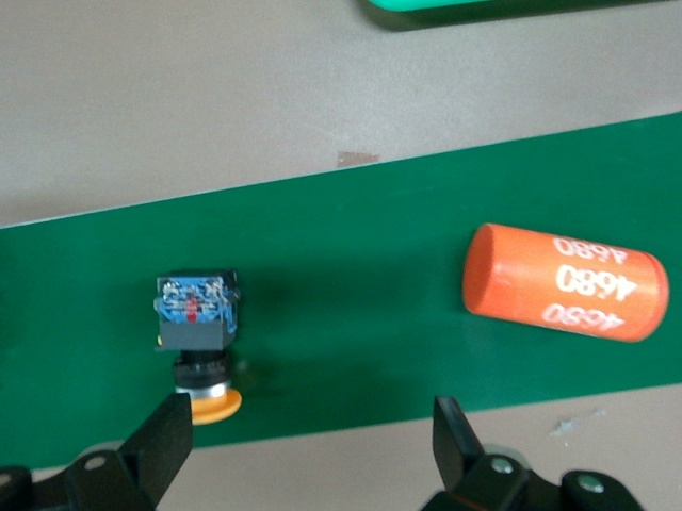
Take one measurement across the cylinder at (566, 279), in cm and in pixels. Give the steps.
True size ≈ 4.6 cm
Opposite edges: (558, 328), (574, 238)
Size in the image = √((574 - 558)² + (328 - 238)²) = 91 px
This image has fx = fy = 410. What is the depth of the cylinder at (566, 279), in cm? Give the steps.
Depth = focal length × true size / size in the image = 410 × 4.6 / 91 = 20.7 cm
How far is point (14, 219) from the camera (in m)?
0.303
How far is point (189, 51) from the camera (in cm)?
28.0
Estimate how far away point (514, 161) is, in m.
0.215
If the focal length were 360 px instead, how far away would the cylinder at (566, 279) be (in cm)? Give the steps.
Depth = focal length × true size / size in the image = 360 × 4.6 / 91 = 18.2 cm
